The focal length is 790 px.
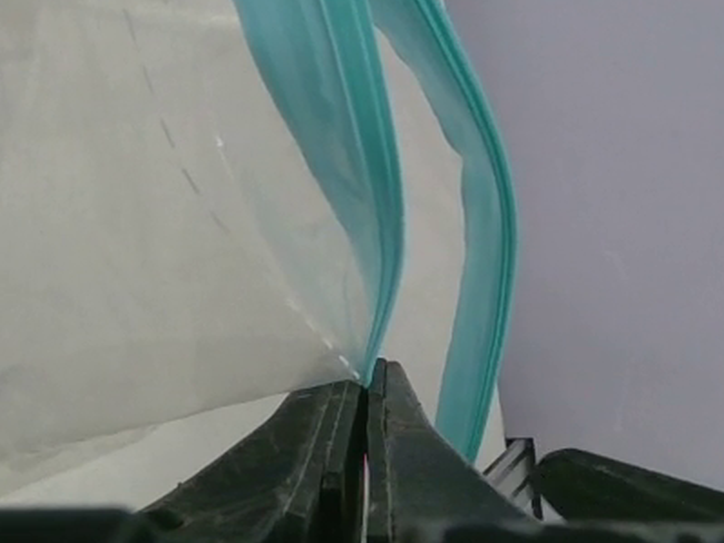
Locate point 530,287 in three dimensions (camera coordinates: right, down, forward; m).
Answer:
(0.173, 0.017, 0.801)

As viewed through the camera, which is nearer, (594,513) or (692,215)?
(594,513)

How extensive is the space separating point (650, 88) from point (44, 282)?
0.55 metres

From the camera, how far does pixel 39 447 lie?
0.36m

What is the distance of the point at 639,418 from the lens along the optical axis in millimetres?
772

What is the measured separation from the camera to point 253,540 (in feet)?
0.20

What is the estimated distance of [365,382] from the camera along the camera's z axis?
4.96 inches

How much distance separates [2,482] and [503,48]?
59.3cm

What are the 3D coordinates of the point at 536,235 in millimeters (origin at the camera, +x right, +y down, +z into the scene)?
(175, -36, 785)

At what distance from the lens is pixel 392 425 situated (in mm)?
103

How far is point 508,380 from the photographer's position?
83.7cm

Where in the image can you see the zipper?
(320, 75)

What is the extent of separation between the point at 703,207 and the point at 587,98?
14.6 cm

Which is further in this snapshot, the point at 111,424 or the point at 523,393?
the point at 523,393

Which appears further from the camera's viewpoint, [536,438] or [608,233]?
[536,438]

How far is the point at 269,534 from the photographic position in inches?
2.52

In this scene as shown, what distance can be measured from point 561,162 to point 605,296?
0.453 feet

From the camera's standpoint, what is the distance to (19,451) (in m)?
0.35
